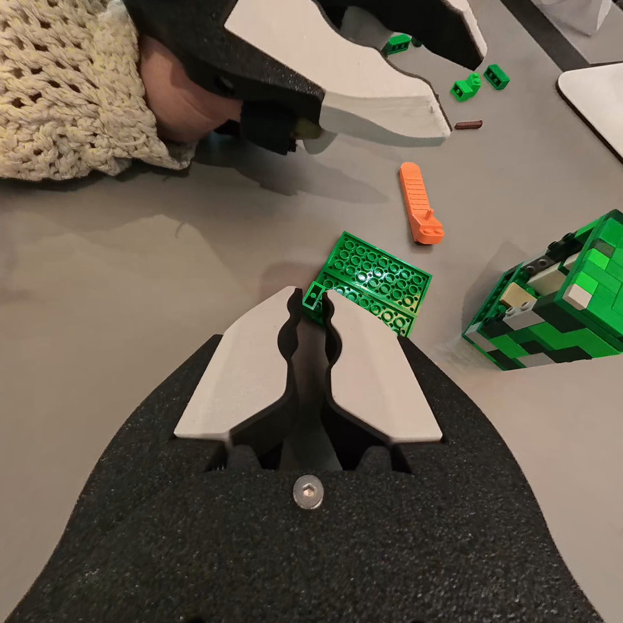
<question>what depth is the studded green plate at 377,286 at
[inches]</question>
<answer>about 6.3 in</answer>
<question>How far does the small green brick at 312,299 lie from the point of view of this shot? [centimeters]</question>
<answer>about 14.5 cm</answer>
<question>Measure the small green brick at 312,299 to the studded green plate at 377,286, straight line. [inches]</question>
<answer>about 1.7 in</answer>
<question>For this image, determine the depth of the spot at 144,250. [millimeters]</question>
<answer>about 157 mm</answer>
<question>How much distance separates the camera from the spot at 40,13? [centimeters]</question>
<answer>about 11.7 cm</answer>
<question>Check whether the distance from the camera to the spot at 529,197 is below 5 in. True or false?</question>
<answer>false</answer>
